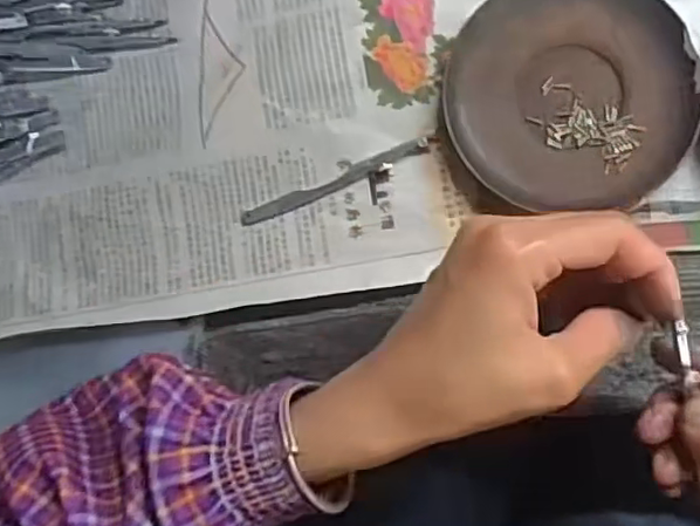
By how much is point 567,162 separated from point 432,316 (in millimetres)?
127

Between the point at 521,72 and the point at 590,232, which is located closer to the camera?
the point at 590,232

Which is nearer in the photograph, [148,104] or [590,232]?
[590,232]

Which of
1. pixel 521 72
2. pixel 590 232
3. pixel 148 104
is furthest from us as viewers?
pixel 148 104

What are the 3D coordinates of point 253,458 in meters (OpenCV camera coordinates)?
(-0.033, 0.068, 0.267)

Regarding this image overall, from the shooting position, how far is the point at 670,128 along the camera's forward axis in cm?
32.4

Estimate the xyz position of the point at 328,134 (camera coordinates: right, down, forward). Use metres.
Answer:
(-0.010, -0.067, 0.363)

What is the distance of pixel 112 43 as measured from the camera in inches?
15.16

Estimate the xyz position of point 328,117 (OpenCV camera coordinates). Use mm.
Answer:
(-10, -75, 363)

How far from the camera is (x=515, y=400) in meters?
0.244

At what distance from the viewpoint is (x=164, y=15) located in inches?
14.97

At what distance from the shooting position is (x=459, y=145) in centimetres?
34.1

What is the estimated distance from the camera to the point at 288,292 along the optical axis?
1.196 feet

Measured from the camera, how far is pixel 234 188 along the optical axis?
0.369m

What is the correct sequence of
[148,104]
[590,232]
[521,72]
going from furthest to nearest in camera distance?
[148,104] > [521,72] > [590,232]

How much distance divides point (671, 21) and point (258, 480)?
10.56 inches

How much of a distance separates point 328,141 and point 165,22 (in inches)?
4.34

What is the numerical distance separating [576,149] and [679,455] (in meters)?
0.142

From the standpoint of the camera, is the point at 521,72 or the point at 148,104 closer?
the point at 521,72

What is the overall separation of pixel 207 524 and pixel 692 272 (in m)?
0.240

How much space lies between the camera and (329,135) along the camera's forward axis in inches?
14.28

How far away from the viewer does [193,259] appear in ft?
1.214

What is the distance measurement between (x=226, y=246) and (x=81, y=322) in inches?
3.18
